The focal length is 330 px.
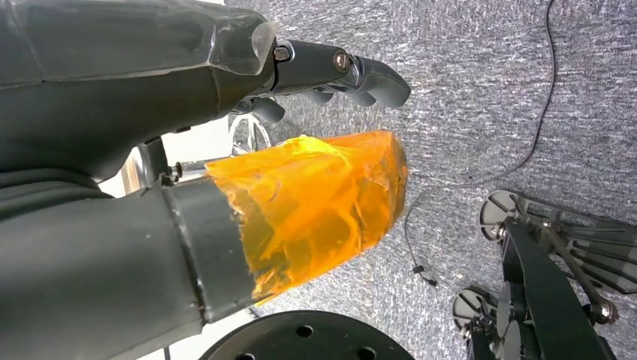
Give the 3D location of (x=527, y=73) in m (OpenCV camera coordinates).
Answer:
(0.288, -0.150, 0.444)

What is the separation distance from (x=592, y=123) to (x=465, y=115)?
16.2cm

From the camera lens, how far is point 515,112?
463mm

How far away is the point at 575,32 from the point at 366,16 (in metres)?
0.35

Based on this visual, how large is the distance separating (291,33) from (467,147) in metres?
0.51

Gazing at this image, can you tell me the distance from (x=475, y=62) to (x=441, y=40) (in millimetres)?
71

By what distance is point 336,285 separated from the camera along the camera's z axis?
0.85 m

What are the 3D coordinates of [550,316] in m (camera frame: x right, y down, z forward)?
(0.181, 0.105, 0.251)

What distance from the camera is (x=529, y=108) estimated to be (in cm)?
44.9

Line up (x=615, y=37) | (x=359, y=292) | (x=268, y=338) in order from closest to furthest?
1. (x=268, y=338)
2. (x=615, y=37)
3. (x=359, y=292)

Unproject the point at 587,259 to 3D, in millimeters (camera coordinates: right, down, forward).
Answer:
(343, 98, 411)

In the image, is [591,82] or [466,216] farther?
[466,216]

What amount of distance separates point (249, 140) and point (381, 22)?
546mm

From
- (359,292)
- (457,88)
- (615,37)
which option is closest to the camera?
(615,37)

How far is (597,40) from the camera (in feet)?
1.27

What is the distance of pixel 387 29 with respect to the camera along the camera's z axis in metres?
0.60

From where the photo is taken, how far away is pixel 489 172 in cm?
50.6

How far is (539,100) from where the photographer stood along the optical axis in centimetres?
43.9

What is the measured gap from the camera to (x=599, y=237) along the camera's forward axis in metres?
0.40

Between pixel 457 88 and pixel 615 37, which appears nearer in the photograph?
pixel 615 37

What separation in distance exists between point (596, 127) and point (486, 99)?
0.464ft

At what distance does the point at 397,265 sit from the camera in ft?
2.24
